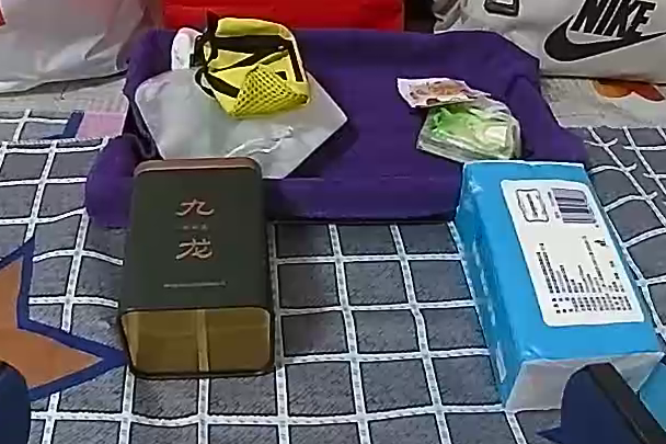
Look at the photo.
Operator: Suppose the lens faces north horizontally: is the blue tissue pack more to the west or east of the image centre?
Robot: east
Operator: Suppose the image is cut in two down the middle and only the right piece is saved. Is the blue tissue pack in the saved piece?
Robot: yes
